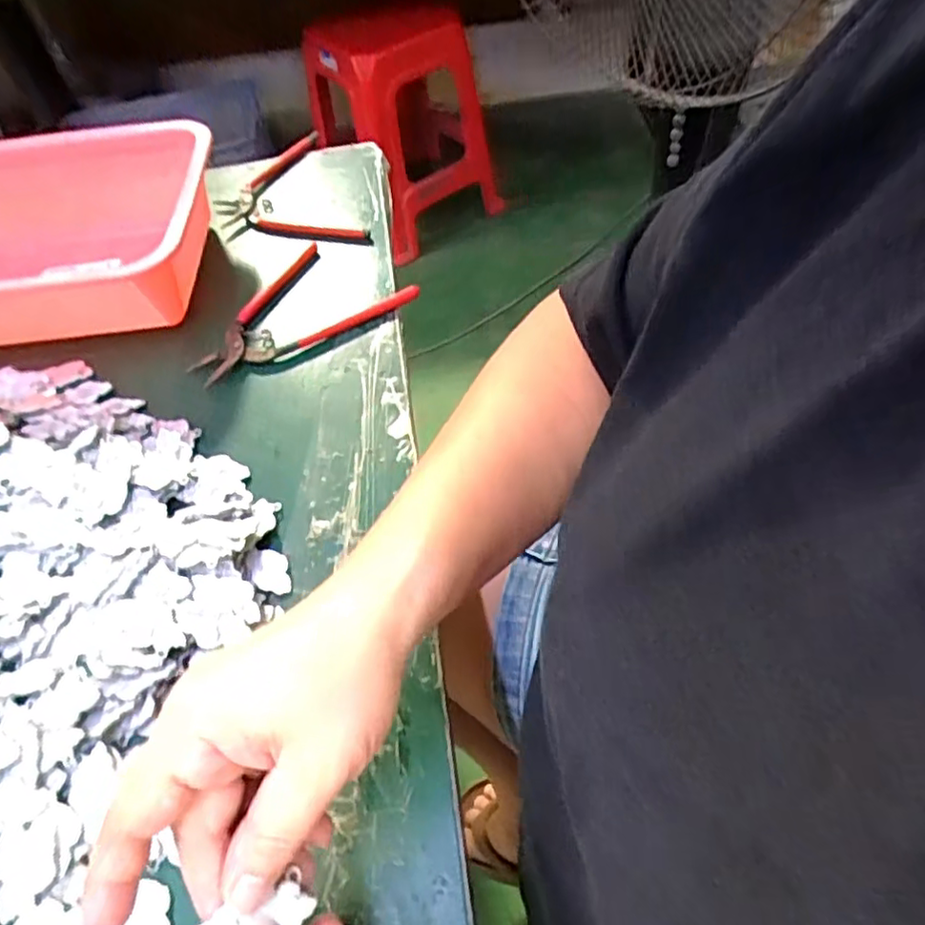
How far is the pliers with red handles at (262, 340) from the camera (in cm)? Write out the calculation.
Edge pixels: (205, 383), (419, 287)
Actual size ≈ 17.4 cm
Apparent size = √((419 − 205)² + (383 − 287)²) = 235 px
Focal length ≈ 640 px
Depth = focal length × actual size / apparent size = 640 × 17.4 / 235 = 47.4 cm
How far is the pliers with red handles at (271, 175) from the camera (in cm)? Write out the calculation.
Edge pixels: (215, 203), (370, 241)
Actual size ≈ 13.7 cm
Apparent size = √((370 − 215)² + (241 − 203)²) = 160 px
Depth = focal length × actual size / apparent size = 640 × 13.7 / 160 = 54.8 cm
